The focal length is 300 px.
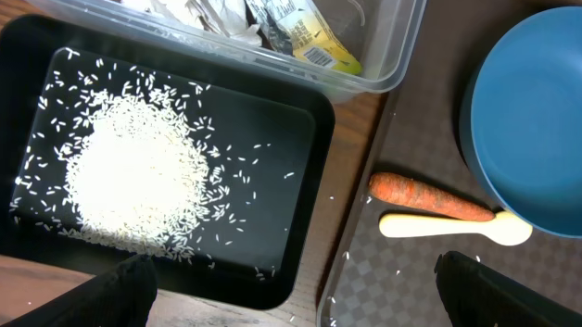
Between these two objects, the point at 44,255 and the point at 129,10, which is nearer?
the point at 129,10

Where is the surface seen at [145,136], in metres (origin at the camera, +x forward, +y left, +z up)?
(0.275, 0.133, 0.024)

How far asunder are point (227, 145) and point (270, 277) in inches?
5.08

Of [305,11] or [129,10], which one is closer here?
[129,10]

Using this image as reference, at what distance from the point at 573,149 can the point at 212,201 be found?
1.200 feet

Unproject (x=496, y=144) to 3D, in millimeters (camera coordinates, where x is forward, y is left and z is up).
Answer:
(299, -207, 19)

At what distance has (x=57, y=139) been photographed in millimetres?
270

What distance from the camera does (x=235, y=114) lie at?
0.281 m

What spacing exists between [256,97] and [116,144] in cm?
13.4

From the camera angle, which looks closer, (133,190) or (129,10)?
(129,10)

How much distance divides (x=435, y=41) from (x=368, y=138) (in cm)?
12.1

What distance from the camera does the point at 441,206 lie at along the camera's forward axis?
0.901ft

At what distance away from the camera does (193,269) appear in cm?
27.5

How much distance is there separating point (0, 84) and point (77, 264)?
0.508 feet

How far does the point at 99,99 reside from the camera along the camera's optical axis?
0.273 meters

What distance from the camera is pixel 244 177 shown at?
0.282 metres

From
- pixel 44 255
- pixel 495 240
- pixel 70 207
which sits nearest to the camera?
pixel 44 255

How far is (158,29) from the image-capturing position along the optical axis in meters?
0.193

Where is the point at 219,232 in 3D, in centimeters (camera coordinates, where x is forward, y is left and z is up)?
(27.9, 6.6, -6.3)

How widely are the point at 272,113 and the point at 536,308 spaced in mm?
246

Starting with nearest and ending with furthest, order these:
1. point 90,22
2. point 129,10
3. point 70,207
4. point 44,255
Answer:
point 129,10 → point 90,22 → point 44,255 → point 70,207

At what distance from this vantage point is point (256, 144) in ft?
0.927

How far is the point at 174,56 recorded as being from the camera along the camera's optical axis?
25.3 cm
